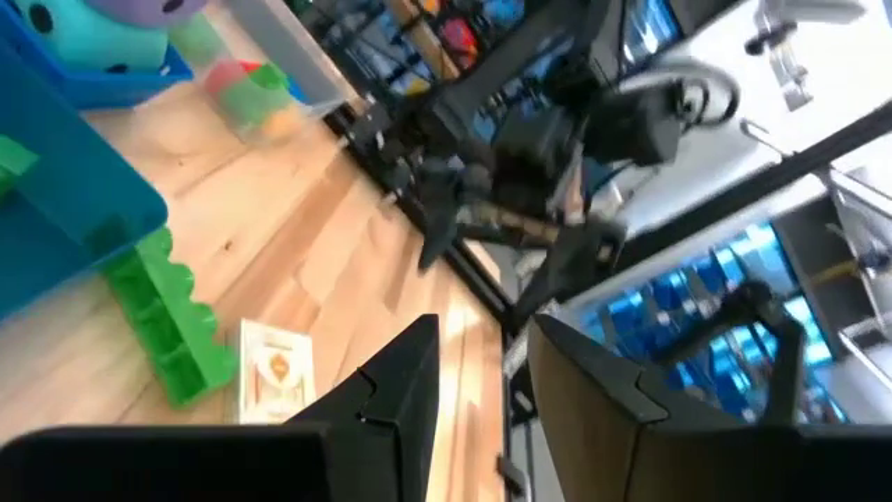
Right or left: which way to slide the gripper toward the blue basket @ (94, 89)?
Left.
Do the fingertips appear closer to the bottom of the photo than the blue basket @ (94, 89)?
Yes.
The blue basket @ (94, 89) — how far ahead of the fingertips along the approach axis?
22.9 centimeters.
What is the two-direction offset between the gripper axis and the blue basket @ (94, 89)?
25.4 centimeters to the left, 5.8 centimeters up.
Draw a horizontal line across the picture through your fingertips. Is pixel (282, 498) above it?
No.
